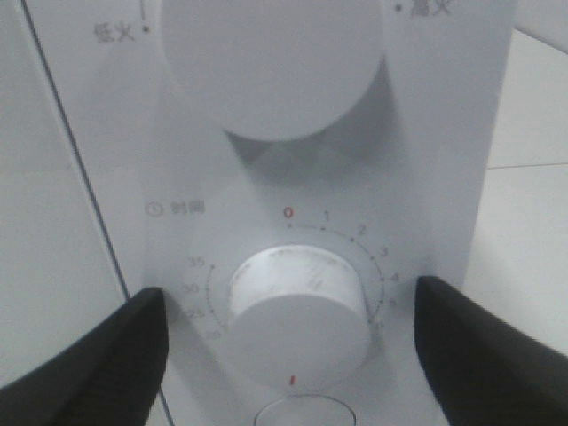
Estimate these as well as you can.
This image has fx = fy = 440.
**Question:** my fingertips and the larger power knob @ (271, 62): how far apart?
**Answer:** 0.071 m

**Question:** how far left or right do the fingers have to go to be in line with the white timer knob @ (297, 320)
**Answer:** Right 0.003 m

